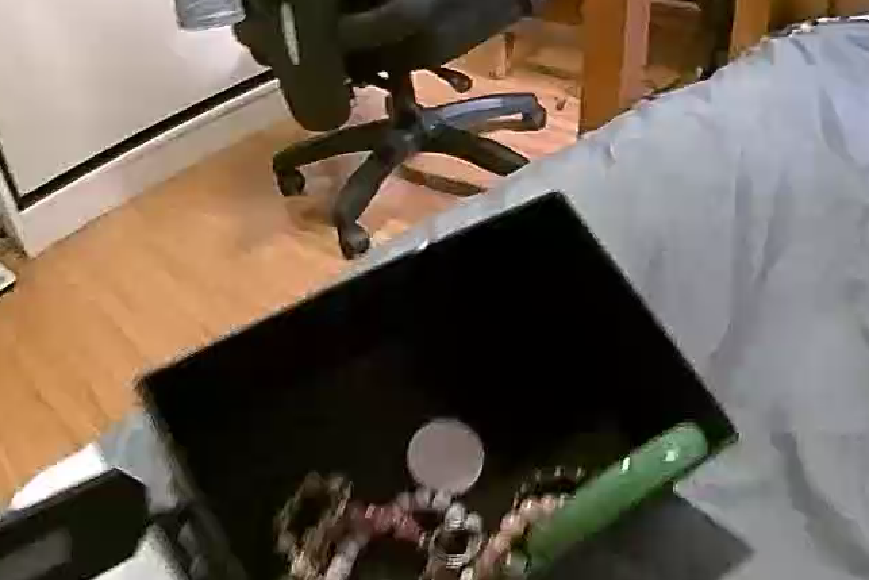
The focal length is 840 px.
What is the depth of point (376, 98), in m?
1.910
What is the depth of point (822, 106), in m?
0.402
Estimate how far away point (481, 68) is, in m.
2.132
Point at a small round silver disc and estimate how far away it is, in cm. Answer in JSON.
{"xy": [448, 448], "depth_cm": 32.7}
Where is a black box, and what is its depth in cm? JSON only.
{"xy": [507, 326], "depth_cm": 34.8}
